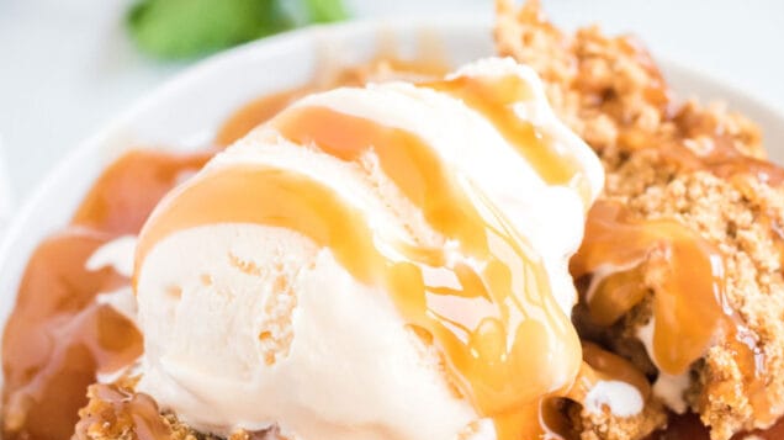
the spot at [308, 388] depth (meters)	0.25
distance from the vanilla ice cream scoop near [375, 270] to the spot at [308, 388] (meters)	0.02
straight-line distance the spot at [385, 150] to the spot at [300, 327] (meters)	0.03
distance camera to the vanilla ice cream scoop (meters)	0.25
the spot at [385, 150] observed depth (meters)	0.26
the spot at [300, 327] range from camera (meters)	0.25
